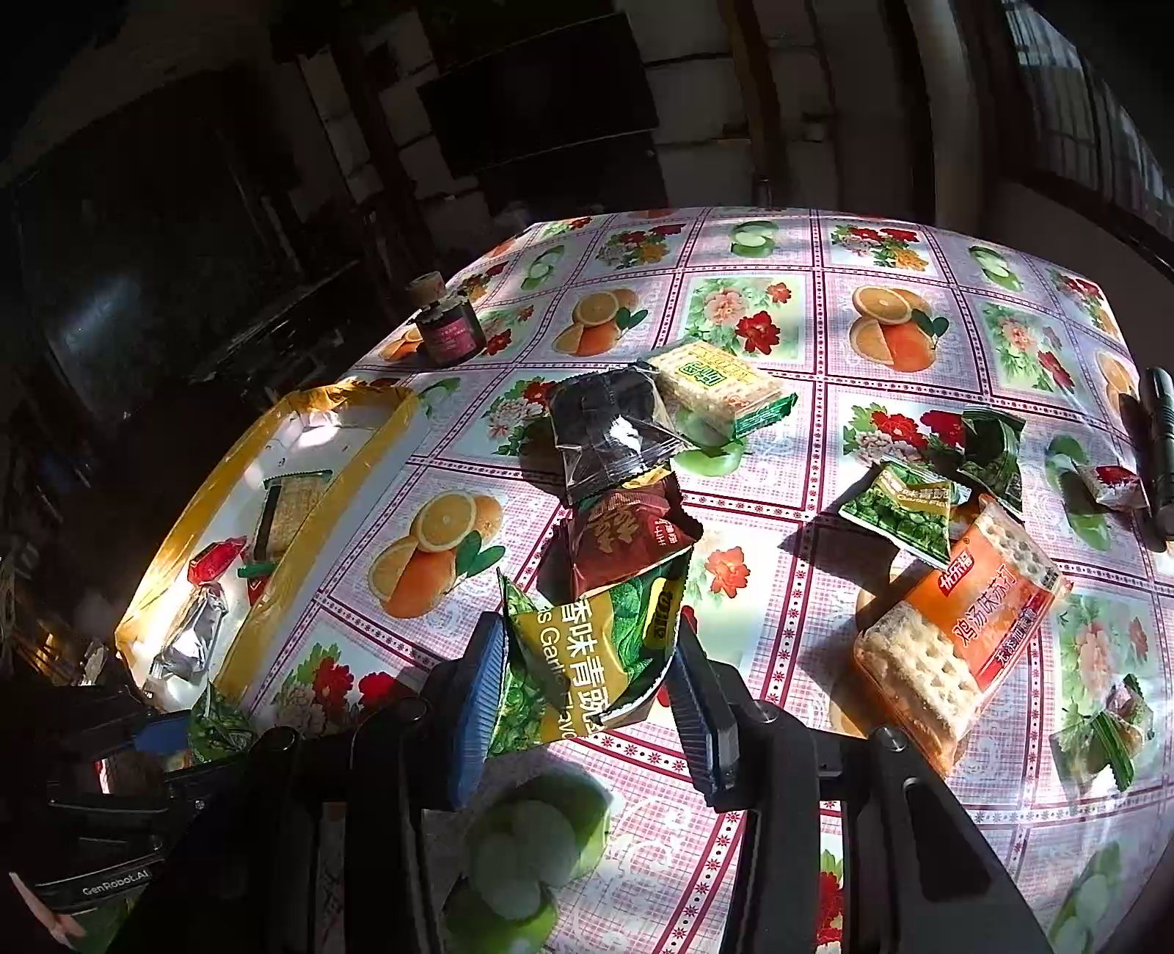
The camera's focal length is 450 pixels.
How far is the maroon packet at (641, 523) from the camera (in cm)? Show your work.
Actual size: about 5.2 cm
Edges: (569, 556), (682, 506)
Size in the image = sqrt((682 - 569)^2 + (556 - 506)^2) = 124 px
Depth = focal length * actual size / size in the image = 450 * 5.2 / 124 = 18.9 cm
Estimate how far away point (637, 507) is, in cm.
18.6
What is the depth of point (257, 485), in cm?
35.7
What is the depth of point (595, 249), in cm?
45.3
